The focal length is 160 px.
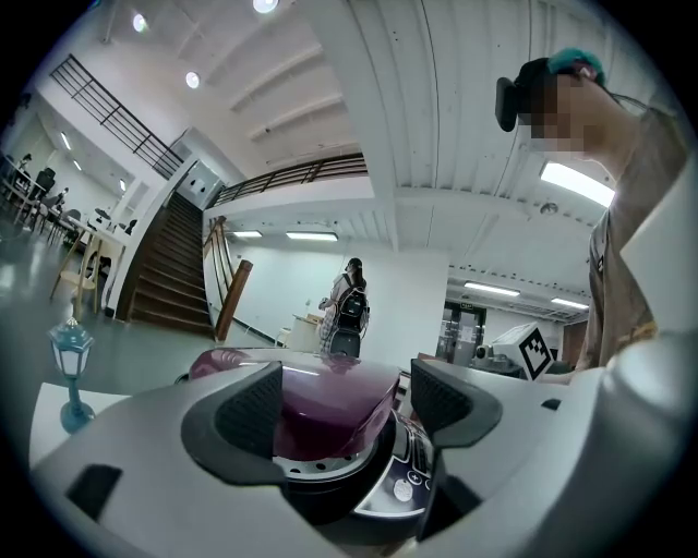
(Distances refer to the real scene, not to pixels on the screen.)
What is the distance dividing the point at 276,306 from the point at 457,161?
3.85 metres

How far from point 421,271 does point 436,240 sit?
1.991 feet

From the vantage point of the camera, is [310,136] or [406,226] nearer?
[406,226]

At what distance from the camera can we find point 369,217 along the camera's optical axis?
2618 mm

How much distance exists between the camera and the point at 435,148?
1238mm

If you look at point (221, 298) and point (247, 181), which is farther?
point (247, 181)

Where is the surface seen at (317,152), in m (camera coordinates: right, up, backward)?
(-1.070, 4.476, -4.814)

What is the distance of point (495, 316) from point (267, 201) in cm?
663.2

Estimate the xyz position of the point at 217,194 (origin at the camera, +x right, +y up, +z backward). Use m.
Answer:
(-4.595, 3.038, -4.491)

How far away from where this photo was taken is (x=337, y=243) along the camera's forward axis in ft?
11.28

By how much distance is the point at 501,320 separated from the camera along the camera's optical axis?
12.767ft

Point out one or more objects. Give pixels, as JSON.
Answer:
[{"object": "backpack", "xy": [349, 312]}]

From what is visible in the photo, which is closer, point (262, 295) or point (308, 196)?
point (308, 196)

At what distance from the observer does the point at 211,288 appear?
4.00 metres

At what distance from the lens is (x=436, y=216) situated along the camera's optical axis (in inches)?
82.48

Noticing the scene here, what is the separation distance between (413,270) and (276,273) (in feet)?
9.83

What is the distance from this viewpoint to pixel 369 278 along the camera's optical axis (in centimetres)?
297.8

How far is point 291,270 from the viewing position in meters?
3.58
